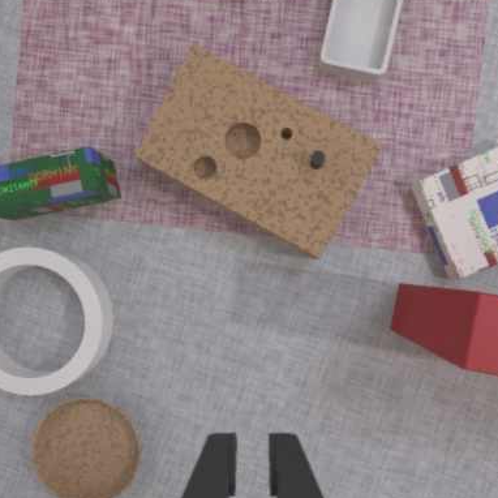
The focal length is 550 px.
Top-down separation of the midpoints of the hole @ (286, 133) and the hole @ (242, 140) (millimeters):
27 millimetres
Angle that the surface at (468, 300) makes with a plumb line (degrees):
0°
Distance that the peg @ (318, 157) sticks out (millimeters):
16 millimetres
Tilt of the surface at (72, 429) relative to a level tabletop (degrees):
0°
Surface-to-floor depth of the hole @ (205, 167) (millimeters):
10 millimetres
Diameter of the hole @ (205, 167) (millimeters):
14 millimetres
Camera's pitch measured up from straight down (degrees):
4°
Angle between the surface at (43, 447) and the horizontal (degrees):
64°
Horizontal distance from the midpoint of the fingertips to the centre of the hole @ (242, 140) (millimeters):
127 millimetres
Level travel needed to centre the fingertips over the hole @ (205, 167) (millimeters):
117 millimetres
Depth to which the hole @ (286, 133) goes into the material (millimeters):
11 millimetres
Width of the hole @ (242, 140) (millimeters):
22 millimetres
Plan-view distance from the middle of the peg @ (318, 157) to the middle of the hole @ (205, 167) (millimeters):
69 millimetres
